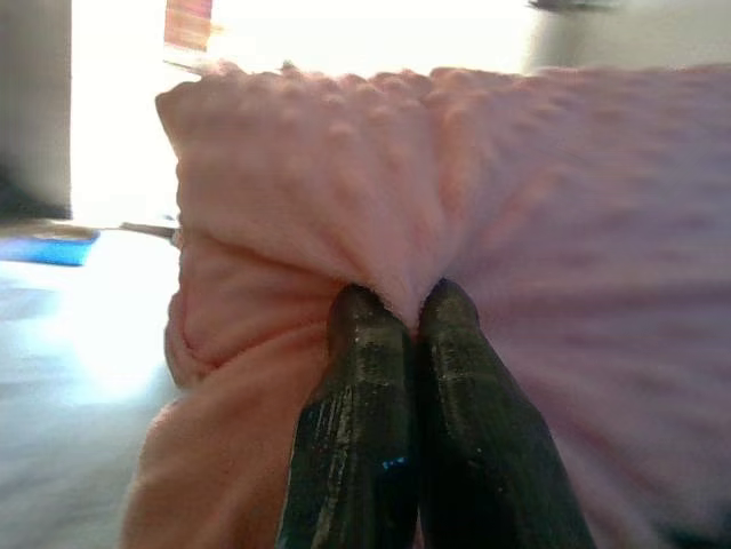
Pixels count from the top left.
Estimate the camera's range to the surface at (576, 175). (Unit: millimeters) -> Estimated at 127 millimeters.
Tell me the distance from the viewpoint to the surface at (521, 261). (Unit: millimeters) -> The camera is 112 millimeters from the surface at (521, 261).
Check which of the surface at (393, 145) and the surface at (388, 313) is farther from the camera. -> Probably the surface at (393, 145).
How far are the surface at (252, 177) and the surface at (576, 175) from each other (millimeters)? -> It's about 88 millimeters.
Based on this photo, what's the distance between the surface at (239, 284) and the surface at (521, 261) (millimeters)? -> approx 70 millimeters
What's the distance between the surface at (393, 145) and the surface at (451, 230) (millimeters)? -> I'd say 27 millimeters.
